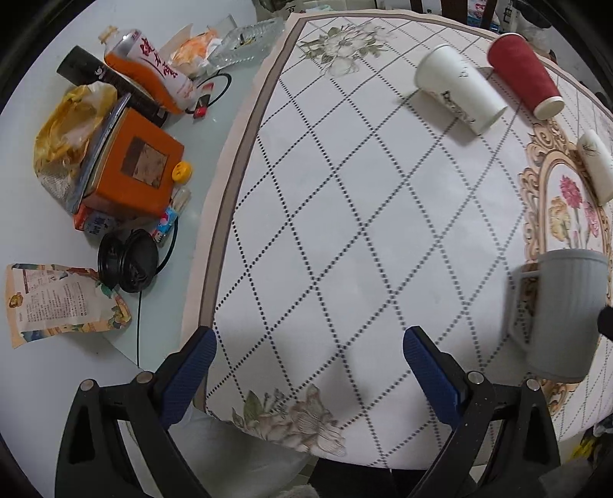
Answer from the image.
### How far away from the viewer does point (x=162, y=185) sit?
258 mm

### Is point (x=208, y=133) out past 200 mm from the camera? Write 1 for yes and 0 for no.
1

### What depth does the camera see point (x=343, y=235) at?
204 mm

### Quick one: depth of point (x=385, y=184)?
200 mm

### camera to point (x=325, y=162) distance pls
219 mm

